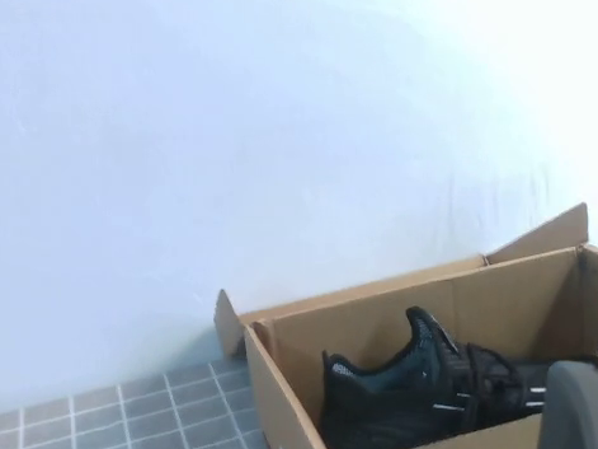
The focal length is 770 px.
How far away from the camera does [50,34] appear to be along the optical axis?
687 mm

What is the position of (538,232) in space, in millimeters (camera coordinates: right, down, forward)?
(246, 8, 791)

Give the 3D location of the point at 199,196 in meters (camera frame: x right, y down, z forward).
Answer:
(-0.099, -0.028, 0.770)

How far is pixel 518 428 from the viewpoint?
451mm

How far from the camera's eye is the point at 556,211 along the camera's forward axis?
89.6cm

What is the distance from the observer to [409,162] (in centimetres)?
82.3

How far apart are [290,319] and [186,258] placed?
0.660 ft

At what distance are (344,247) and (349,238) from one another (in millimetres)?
11

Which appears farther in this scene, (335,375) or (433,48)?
(433,48)

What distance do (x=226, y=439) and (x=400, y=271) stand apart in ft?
0.944

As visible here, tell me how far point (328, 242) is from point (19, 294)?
315 millimetres

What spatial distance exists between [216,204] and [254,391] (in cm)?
21.7

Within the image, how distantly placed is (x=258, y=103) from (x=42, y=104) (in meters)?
0.197

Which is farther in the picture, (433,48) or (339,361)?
(433,48)

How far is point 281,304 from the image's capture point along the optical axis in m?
0.832

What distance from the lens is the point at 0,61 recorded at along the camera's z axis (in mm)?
682

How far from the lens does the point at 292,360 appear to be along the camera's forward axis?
0.635 m

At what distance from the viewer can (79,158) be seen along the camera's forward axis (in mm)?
726

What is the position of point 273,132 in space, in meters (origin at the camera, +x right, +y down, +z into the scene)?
(-0.025, -0.091, 0.770)

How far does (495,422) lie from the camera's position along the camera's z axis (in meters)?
0.597

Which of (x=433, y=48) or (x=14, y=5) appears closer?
(x=14, y=5)

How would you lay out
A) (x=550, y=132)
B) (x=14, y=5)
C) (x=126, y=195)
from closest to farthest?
(x=14, y=5) < (x=126, y=195) < (x=550, y=132)

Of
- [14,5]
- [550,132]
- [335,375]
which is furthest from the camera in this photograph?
[550,132]
